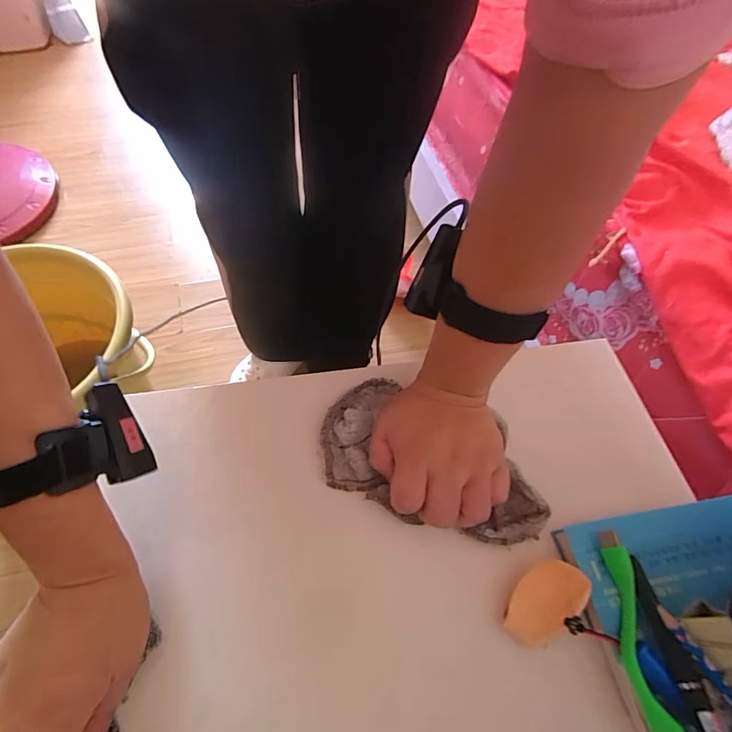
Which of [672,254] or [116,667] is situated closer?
[116,667]

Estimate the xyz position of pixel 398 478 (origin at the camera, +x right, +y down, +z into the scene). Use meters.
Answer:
(0.022, 0.083, 0.308)

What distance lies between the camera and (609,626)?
0.962ft

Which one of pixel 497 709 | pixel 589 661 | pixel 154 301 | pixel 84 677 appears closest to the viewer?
pixel 84 677

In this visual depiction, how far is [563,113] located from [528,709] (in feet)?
1.314

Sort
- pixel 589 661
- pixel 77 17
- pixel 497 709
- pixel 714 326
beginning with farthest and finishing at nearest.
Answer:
pixel 77 17, pixel 714 326, pixel 497 709, pixel 589 661

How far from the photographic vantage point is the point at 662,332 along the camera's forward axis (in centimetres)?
52.1

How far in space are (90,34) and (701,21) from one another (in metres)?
2.137

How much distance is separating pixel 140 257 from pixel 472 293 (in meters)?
1.061

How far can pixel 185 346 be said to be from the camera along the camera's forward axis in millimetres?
940

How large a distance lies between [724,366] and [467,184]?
544 millimetres

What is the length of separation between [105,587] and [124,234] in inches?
43.62

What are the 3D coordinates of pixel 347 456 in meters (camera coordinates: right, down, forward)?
(-0.016, 0.075, 0.344)

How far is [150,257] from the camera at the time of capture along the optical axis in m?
1.087

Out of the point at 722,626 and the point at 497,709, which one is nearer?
the point at 722,626

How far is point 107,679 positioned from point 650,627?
336 mm

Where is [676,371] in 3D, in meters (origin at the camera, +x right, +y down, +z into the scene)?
(0.342, 0.009, 0.510)

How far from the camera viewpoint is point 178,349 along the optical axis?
3.054 feet

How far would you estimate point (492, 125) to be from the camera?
30.37 inches

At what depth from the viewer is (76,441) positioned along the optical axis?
0.778ft

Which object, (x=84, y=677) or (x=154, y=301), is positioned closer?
(x=84, y=677)

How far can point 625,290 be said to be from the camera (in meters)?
0.561

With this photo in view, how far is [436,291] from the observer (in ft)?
1.058
